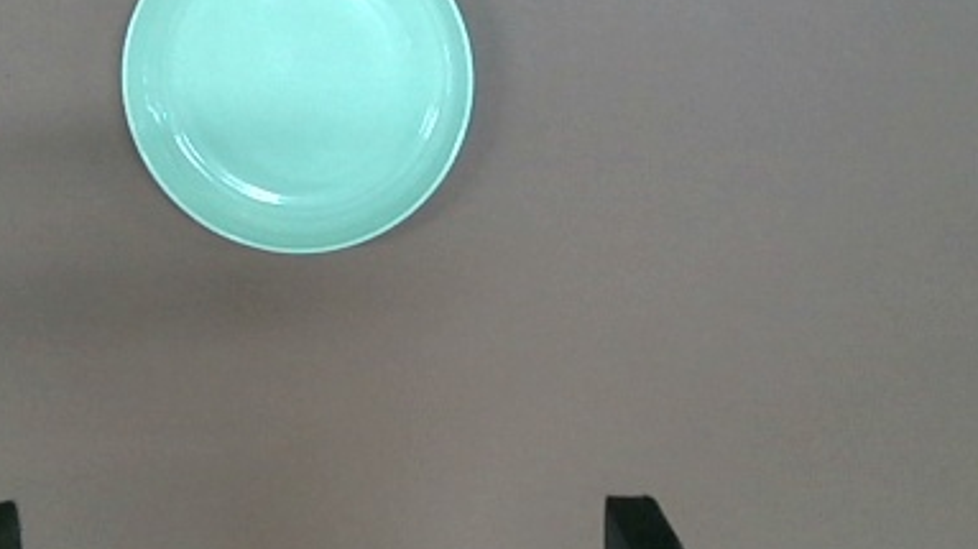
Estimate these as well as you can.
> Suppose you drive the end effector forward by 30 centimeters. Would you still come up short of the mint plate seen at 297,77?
Yes
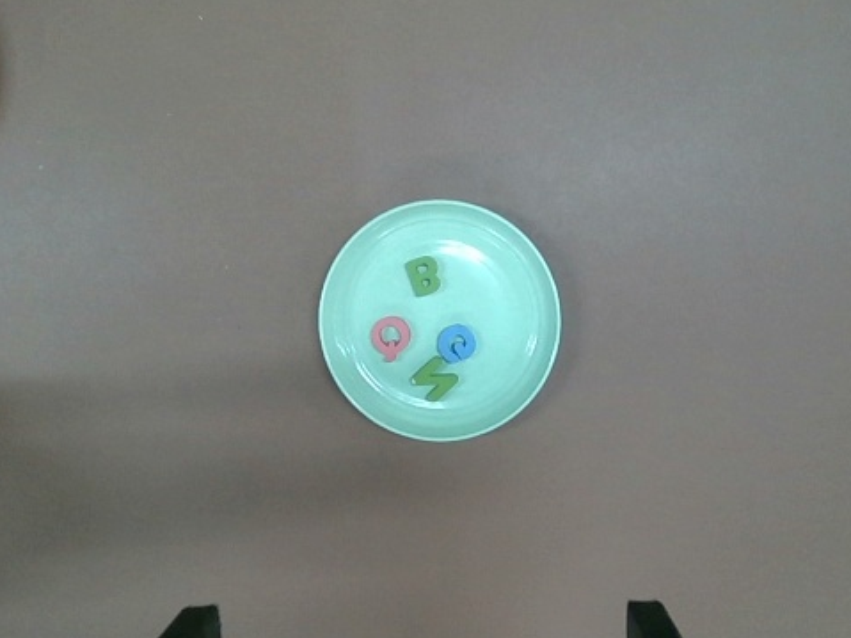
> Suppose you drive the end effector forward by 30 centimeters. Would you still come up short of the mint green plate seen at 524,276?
Yes
